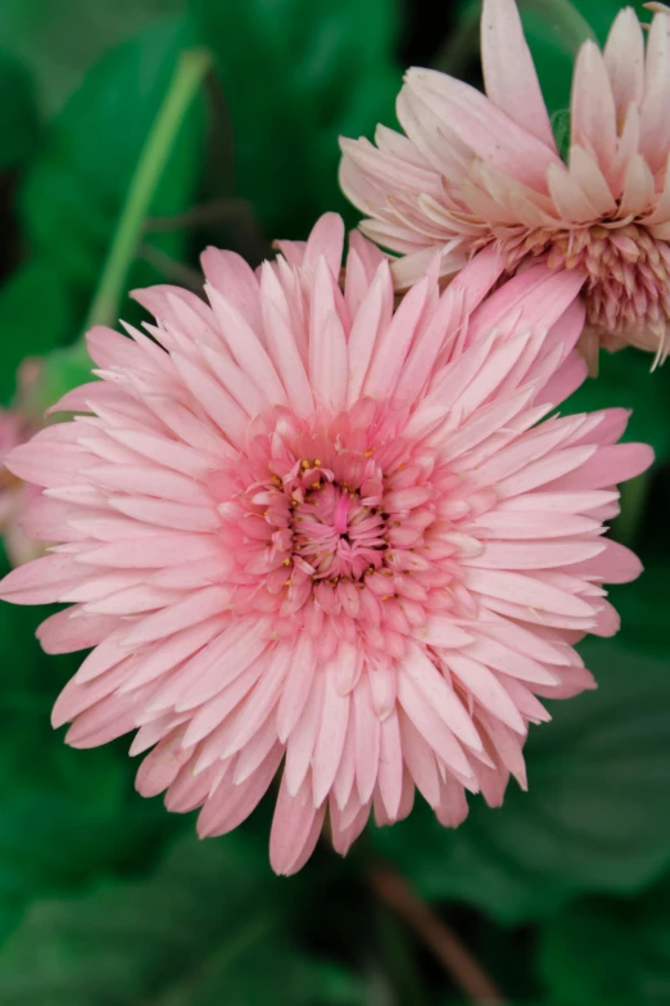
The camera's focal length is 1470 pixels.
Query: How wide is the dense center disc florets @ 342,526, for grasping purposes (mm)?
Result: 36 millimetres
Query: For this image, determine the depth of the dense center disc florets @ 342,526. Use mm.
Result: 223 millimetres
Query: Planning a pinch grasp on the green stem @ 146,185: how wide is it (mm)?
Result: 4 millimetres
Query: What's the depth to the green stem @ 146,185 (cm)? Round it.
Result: 25 centimetres
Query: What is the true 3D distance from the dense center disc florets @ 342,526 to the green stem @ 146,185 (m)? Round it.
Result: 0.07 metres
